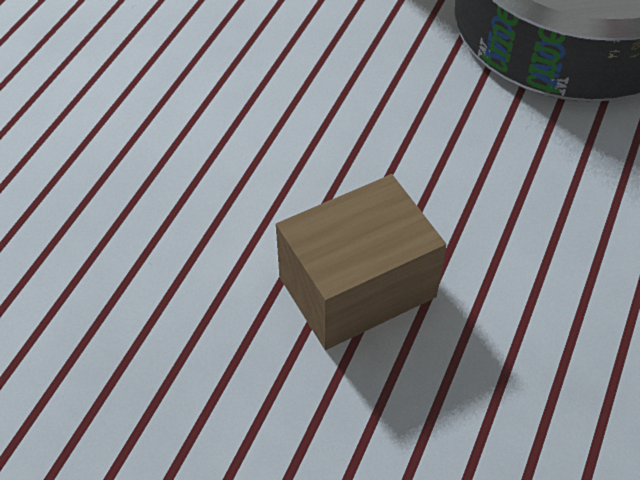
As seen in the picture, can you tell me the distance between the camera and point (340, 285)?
0.228 metres

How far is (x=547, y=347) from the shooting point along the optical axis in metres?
0.246

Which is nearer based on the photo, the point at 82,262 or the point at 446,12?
the point at 82,262

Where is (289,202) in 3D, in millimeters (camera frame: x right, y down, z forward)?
(-9, -12, 277)

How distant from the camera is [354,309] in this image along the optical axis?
23.7cm

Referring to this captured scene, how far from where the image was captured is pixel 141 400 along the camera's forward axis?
0.237 meters

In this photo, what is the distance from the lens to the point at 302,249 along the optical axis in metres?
0.235

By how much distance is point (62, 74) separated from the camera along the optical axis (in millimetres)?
311

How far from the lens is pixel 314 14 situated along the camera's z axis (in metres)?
0.330

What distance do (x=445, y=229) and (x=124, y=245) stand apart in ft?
0.316

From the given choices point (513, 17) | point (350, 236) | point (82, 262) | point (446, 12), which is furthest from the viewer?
point (446, 12)

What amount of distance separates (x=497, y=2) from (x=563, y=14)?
2.2cm

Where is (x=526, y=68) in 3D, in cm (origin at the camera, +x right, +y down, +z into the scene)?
(6.8, -5.6, 29.4)

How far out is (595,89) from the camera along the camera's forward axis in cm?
29.3

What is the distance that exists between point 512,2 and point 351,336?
0.120 metres

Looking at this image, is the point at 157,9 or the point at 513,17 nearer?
the point at 513,17

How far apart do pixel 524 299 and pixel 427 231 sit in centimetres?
4.0

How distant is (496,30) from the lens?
0.962 ft

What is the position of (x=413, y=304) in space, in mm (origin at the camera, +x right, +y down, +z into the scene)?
(26, 18, 252)

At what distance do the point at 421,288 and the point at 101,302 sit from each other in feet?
0.298

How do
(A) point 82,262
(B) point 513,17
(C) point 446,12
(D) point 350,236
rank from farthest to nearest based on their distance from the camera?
(C) point 446,12
(B) point 513,17
(A) point 82,262
(D) point 350,236

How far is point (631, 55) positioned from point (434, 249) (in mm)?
102

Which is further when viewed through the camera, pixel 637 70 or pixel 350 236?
pixel 637 70
